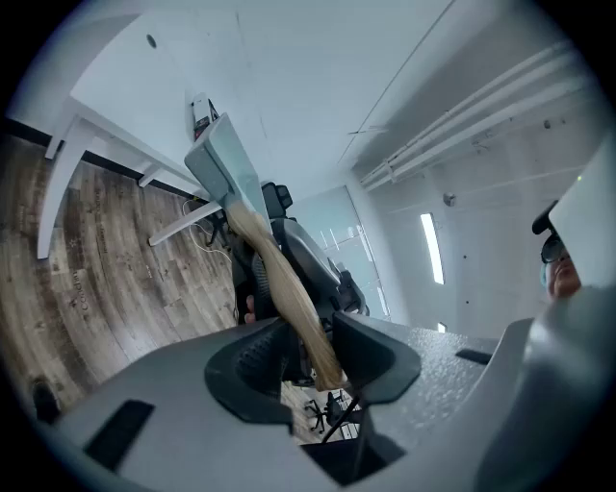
**how far away is pixel [376, 162] from the camera in this shot
(Unit: feet) Return JSON.**
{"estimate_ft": 8.0}

**Which is further off, pixel [280, 328] or pixel [196, 235]? Return JSON.**
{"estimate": "pixel [196, 235]"}

**depth from camera for pixel [325, 129]
(Unit: feet) Return JSON.**
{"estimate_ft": 4.1}

**I need to know: is pixel [245, 232] over 0.1 ft from the camera? Return JSON.**
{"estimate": true}

**Looking at this photo, would you say pixel [305, 225] is nearer to the camera than pixel [195, 169]? Return JSON.**
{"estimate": false}

